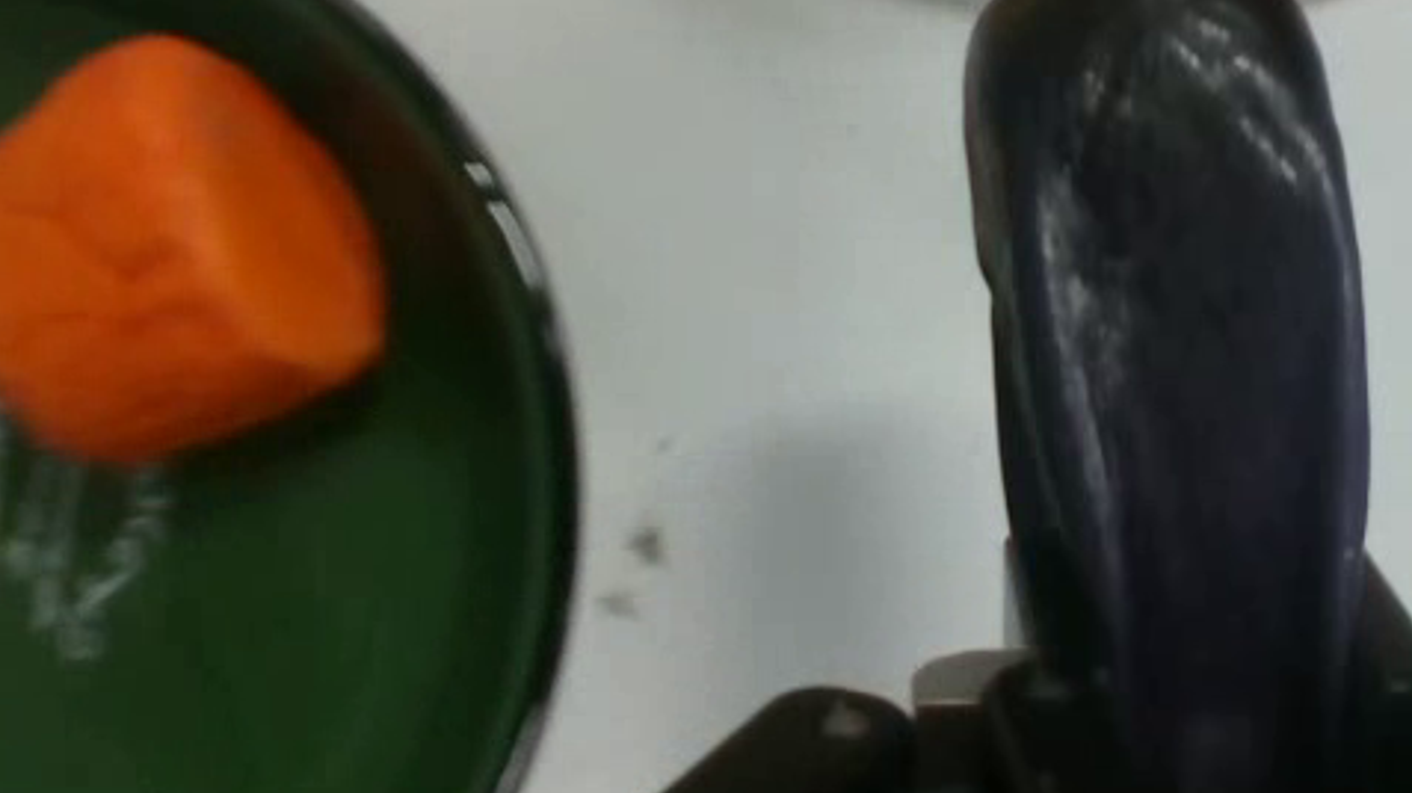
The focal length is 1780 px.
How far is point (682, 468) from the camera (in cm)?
32.3
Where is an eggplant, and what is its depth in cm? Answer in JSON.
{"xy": [1173, 403], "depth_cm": 15.3}
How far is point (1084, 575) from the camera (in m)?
0.151
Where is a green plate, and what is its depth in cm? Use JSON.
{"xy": [395, 643], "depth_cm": 30.9}
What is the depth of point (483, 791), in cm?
29.0
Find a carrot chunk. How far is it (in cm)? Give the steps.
Pixel: (155, 282)
Edges: (53, 84), (249, 428)
Apparent size = √((249 − 53)² + (428 − 84)²) = 396 px
Real size ≈ 6.2 cm
Depth = focal length × real size / apparent size = 1780 × 6.2 / 396 = 27.9 cm
